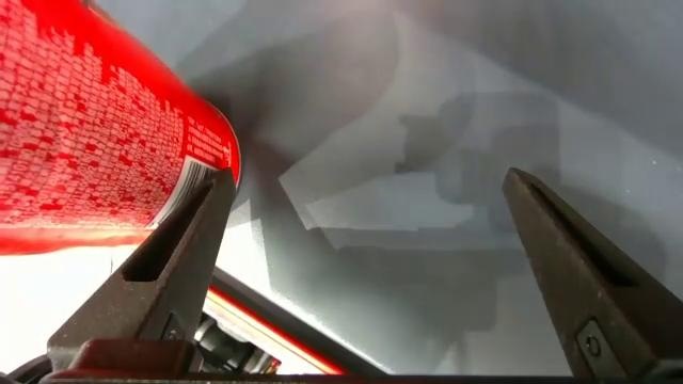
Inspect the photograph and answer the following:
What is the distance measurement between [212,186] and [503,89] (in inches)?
4.83

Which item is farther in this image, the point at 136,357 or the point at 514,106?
the point at 514,106

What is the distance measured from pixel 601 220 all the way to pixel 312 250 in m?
0.118

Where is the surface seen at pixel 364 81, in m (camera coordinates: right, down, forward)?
(0.010, -0.047, 0.150)

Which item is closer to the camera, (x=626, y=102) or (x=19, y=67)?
(x=19, y=67)

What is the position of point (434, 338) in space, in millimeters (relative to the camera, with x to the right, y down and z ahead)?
(39, 61, 143)

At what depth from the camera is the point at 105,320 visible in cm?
6.9

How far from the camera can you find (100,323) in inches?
2.69

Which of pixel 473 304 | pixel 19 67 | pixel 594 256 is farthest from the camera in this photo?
pixel 473 304

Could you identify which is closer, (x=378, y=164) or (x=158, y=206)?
(x=158, y=206)

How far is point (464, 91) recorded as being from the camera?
0.148 m

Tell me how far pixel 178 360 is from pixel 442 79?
13.7cm

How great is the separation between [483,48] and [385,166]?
0.220 ft

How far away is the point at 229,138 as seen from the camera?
14.2cm

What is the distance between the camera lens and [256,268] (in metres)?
0.154

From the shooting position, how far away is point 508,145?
0.144 meters

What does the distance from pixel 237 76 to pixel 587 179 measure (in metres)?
0.154

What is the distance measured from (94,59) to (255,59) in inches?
3.41

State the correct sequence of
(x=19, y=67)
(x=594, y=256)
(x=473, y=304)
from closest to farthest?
(x=19, y=67) < (x=594, y=256) < (x=473, y=304)

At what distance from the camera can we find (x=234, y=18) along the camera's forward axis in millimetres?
158

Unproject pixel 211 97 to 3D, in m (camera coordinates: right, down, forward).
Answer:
(-0.058, -0.042, 0.158)

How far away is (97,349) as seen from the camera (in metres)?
0.063

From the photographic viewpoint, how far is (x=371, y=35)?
15.3 cm
